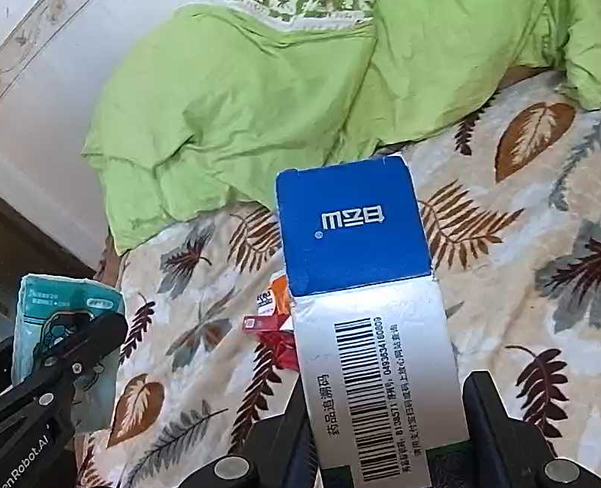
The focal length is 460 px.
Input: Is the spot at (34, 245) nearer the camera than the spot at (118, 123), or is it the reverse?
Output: the spot at (118, 123)
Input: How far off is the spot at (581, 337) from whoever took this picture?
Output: 42.0 cm
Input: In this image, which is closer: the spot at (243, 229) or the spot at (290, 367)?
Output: the spot at (290, 367)
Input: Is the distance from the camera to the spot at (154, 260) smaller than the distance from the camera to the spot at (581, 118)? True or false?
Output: false
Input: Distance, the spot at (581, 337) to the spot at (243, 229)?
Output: 59.0 cm
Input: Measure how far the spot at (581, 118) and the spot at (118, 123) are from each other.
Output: 84.7 cm
